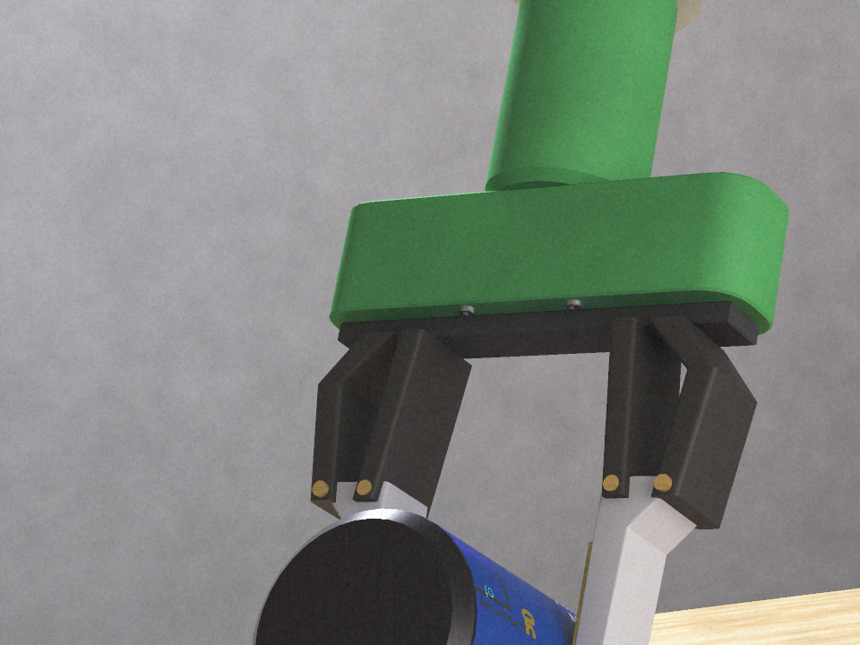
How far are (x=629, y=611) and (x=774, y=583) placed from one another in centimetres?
289.4

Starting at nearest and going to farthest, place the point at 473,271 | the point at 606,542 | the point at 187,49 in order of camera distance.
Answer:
the point at 606,542, the point at 473,271, the point at 187,49

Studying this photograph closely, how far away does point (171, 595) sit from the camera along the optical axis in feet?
10.887

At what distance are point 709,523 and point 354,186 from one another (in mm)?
2546

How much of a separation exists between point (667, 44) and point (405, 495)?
149mm

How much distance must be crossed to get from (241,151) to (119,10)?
216 mm

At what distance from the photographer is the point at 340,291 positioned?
31.96 inches

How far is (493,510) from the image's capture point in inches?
135.20

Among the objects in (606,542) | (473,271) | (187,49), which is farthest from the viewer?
(187,49)

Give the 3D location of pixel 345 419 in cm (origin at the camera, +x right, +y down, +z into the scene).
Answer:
(-2.4, 2.7, 80.0)

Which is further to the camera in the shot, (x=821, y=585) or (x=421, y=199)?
(x=821, y=585)

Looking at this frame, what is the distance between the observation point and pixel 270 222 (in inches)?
128.09

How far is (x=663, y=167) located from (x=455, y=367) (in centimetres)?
262.0

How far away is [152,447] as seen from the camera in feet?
10.723

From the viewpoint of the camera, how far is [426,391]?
31.35 inches

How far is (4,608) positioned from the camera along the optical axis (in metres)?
3.253

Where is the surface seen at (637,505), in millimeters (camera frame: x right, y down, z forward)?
(54, 47, 735)

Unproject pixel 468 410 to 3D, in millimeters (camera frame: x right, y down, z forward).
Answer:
(46, 105, 3393)

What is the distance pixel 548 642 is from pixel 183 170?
251.3cm

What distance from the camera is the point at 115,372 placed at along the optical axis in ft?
10.604

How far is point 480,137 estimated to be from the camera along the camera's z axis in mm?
3317

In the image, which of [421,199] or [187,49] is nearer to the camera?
[421,199]

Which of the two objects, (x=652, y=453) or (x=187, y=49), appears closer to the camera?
(x=652, y=453)
